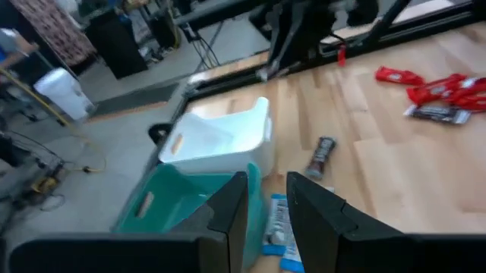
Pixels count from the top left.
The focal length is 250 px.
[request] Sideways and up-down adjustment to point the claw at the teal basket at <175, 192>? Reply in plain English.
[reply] Approximately 0.136 metres to the left and 0.185 metres down.
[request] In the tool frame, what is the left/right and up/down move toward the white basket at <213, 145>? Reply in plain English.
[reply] Aligning the claw with the white basket at <213, 145> in the gripper's frame takes 0.080 metres to the left and 0.141 metres down.
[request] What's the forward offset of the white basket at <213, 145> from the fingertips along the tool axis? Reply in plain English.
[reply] That'd be 0.403 metres.
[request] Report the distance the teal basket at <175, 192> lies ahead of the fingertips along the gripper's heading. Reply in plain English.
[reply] The teal basket at <175, 192>: 0.282 metres.
